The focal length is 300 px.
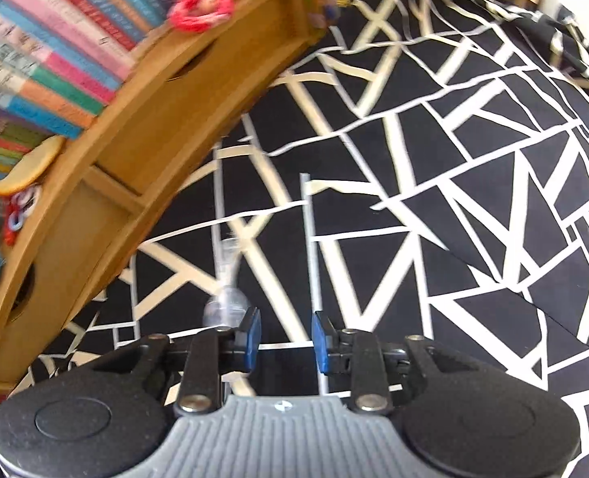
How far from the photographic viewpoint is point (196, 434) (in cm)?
4.5

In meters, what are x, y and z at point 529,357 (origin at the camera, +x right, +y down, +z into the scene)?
(0.149, 0.073, 0.136)

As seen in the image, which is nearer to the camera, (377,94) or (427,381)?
(427,381)

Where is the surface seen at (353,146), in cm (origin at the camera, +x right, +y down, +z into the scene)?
(4.4, -6.8, 21.2)

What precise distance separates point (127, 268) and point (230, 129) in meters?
0.144

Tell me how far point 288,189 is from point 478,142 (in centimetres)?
15.1

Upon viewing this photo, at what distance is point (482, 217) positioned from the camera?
17.3 centimetres

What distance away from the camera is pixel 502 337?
0.145 meters

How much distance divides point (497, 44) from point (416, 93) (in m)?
0.146

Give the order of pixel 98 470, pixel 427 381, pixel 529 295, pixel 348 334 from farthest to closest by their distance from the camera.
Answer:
pixel 529 295
pixel 348 334
pixel 427 381
pixel 98 470

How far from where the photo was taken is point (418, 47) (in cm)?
23.4

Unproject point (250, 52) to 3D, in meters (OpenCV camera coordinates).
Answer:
(-0.039, -0.174, 0.239)

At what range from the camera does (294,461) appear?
0.134ft

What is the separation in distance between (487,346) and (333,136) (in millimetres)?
180

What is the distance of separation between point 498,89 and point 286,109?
193mm

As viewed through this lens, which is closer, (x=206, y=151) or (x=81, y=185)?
(x=81, y=185)

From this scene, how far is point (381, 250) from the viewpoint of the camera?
0.605 ft

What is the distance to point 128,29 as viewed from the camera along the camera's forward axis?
0.542ft

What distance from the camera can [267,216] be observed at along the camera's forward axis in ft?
0.684

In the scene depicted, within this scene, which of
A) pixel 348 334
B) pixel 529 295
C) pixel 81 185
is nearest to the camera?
pixel 348 334

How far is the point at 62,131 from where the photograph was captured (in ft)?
0.524

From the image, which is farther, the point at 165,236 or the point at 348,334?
the point at 165,236

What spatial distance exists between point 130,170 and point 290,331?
174 mm
